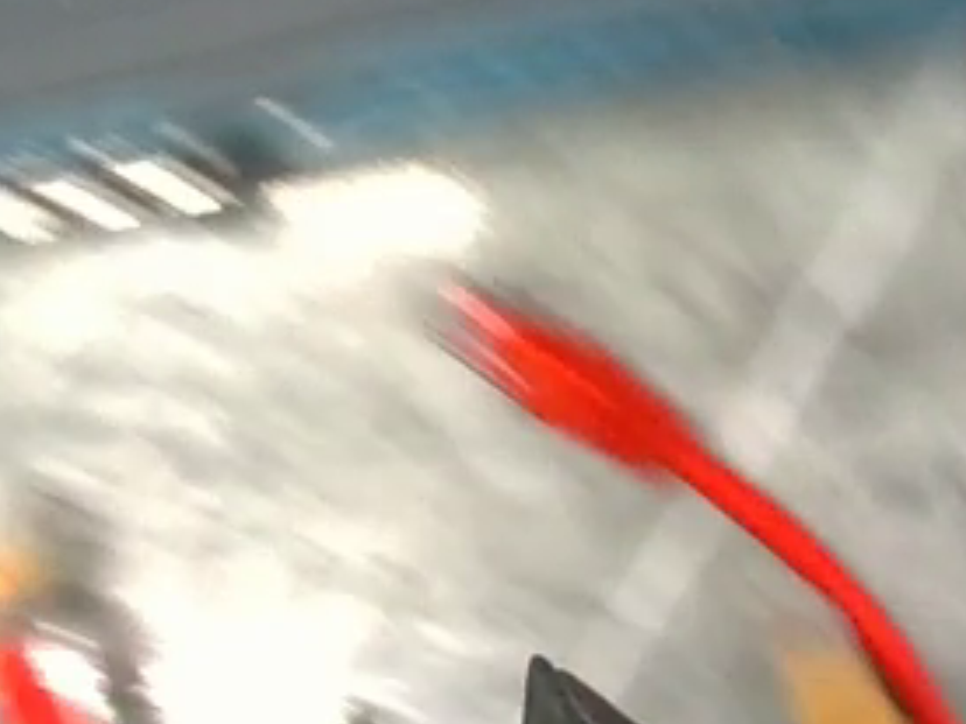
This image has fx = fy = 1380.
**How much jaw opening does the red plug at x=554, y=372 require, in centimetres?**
1.5 centimetres.

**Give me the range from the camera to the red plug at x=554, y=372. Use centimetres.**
22.0 centimetres.

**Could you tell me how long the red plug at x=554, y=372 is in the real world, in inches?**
1.8 inches.

